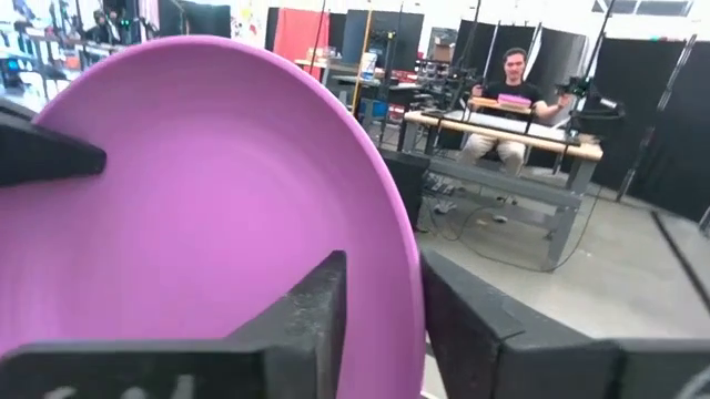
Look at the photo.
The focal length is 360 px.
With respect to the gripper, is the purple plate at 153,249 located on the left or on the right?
left

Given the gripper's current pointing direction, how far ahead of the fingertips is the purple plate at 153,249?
roughly 5.6 cm

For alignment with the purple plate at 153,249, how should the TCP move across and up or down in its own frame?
10.6 cm to the left, 2.6 cm down

